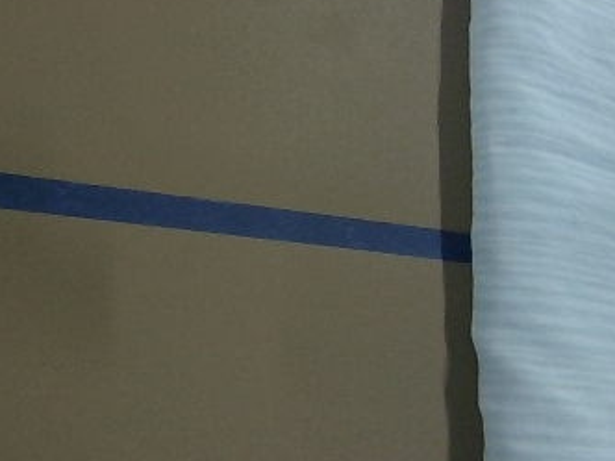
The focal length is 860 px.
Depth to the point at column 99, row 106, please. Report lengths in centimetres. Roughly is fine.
Around 24 cm
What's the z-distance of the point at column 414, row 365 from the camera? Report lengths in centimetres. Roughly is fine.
Around 27 cm
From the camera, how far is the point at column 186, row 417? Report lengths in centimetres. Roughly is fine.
Around 24 cm
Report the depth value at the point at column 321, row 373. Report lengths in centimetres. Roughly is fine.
Around 26 cm
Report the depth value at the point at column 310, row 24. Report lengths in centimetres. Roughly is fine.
Around 27 cm
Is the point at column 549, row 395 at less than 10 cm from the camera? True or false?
False
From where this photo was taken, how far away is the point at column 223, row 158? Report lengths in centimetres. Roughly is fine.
Around 26 cm
